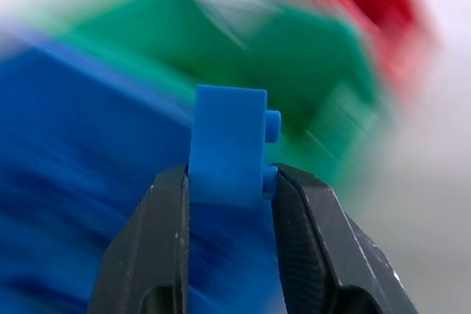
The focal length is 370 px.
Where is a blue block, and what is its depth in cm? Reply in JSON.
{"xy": [228, 145], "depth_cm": 8.9}
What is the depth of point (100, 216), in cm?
18.1
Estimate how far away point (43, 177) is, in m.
0.190
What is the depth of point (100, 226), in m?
0.178
